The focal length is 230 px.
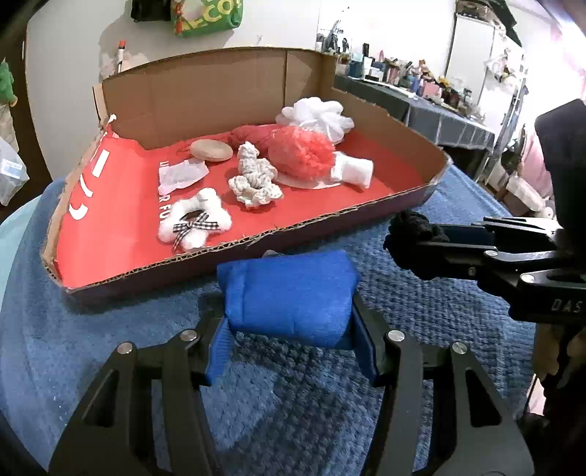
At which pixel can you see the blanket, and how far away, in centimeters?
(421, 329), 13.4 centimeters

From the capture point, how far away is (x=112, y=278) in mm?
99

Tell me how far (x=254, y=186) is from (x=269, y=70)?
0.222 m

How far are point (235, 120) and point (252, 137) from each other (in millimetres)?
101

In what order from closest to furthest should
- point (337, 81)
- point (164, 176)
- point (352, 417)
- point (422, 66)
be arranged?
point (352, 417)
point (164, 176)
point (337, 81)
point (422, 66)

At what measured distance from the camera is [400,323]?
13.8 cm

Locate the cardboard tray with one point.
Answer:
(366, 216)

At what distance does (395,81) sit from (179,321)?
1.586 metres

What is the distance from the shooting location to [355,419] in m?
0.094

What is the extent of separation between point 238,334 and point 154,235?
11.2cm

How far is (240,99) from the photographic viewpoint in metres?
0.297

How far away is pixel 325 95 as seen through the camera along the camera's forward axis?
1.084 ft

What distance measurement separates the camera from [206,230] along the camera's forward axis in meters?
0.164

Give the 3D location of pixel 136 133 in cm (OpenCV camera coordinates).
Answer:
(-22.6, -14.8, 25.1)

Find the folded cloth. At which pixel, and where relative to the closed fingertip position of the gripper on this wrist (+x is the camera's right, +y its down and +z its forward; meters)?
(289, 297), offset (0.000, -0.006, -0.031)

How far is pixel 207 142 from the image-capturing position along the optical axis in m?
0.256

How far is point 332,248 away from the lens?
0.587 ft

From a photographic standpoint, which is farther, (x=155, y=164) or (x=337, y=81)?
(x=337, y=81)

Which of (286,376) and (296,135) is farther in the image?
(296,135)

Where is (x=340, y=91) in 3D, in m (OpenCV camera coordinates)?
(0.078, -0.223, 0.297)
